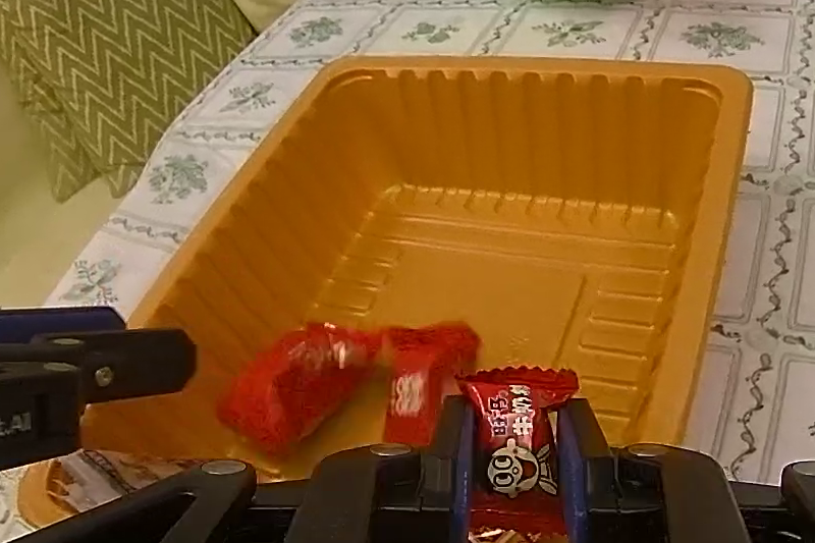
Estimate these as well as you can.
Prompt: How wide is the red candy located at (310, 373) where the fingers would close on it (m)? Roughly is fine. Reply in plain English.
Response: The physical width of the red candy located at (310, 373) comes out to 0.04 m.

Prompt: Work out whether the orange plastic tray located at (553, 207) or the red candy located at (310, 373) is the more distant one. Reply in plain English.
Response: Comparing how far the orange plastic tray located at (553, 207) and the red candy located at (310, 373) are from the camera, the farther is the orange plastic tray.

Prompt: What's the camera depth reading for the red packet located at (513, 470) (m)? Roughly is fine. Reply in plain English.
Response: Along the camera's viewing axis, the red packet located at (513, 470) is 0.13 m out.

